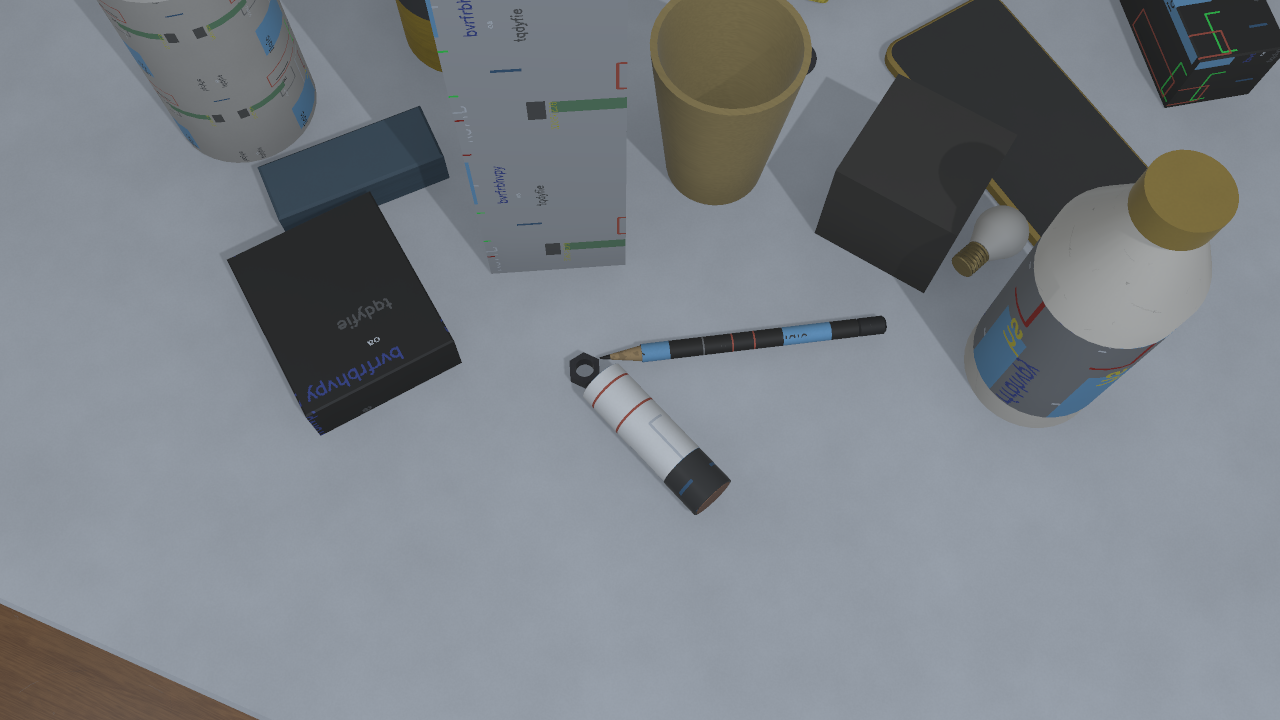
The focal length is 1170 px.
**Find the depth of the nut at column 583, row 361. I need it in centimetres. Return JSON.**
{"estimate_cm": 51.1}

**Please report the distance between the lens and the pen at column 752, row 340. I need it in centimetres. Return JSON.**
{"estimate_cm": 51.2}

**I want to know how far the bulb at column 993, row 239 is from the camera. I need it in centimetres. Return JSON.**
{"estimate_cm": 51.8}

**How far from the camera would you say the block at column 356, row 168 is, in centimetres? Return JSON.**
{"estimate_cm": 52.4}

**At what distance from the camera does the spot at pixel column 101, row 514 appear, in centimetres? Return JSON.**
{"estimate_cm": 48.8}

